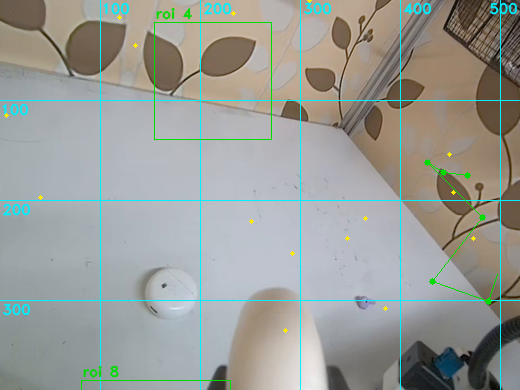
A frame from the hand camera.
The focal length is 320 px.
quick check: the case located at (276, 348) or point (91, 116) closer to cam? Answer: the case located at (276, 348)
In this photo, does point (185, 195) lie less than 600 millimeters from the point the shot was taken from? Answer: Yep
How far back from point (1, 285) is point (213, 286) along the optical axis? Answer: My estimate is 86 millimeters.
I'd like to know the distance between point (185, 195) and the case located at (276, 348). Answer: Estimated: 387 millimeters.
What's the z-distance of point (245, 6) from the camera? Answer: 578 millimeters or so.
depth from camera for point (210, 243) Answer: The depth is 404 millimeters.
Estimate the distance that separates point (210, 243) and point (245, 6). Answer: Straight line: 408 millimeters.
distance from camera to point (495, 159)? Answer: Around 653 millimeters.
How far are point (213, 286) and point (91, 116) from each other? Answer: It comes to 288 millimeters.
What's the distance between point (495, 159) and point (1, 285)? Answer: Looks like 818 millimeters.
